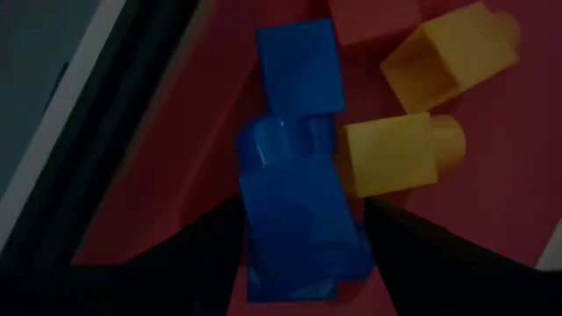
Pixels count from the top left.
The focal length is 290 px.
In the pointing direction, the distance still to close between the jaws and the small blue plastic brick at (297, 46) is 0.022 m.
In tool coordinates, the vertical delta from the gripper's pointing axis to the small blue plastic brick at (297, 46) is 0.059 m up.
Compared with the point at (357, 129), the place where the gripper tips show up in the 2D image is lower.
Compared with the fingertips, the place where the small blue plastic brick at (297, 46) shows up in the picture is higher.
